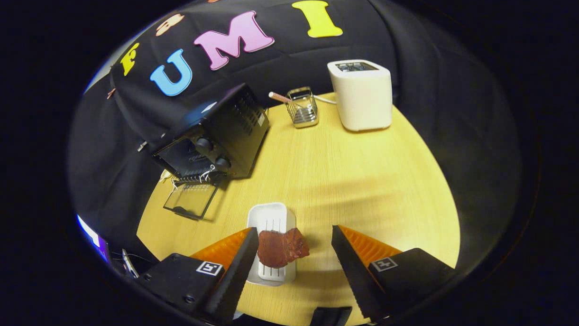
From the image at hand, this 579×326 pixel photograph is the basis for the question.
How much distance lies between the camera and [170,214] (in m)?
0.413

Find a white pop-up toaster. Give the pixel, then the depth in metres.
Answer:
(362, 93), 0.263 metres

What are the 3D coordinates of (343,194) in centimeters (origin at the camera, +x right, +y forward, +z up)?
(9.7, 26.1, -6.4)

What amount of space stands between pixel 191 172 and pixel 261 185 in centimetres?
31.8

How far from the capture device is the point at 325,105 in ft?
1.702

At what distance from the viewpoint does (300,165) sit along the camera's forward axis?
1.153 feet

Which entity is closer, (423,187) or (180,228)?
(423,187)

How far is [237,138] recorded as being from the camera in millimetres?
350

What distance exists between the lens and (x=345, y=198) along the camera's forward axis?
0.833ft

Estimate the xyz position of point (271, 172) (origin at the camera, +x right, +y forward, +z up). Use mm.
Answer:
(-42, 369, -27)

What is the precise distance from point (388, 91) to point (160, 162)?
0.690 metres

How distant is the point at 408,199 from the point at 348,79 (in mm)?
275

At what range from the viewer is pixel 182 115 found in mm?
772

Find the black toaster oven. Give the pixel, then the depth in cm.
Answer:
[216,132], 28.7 cm

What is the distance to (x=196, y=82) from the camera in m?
0.638

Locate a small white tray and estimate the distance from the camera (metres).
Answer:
(271, 219), 0.249 metres

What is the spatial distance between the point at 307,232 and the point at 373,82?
34.5cm

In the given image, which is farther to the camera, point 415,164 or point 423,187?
point 415,164

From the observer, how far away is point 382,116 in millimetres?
301

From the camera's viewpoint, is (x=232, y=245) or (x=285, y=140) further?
(x=285, y=140)

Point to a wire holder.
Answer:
[302,107]

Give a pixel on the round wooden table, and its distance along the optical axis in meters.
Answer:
(363,180), 0.264 meters
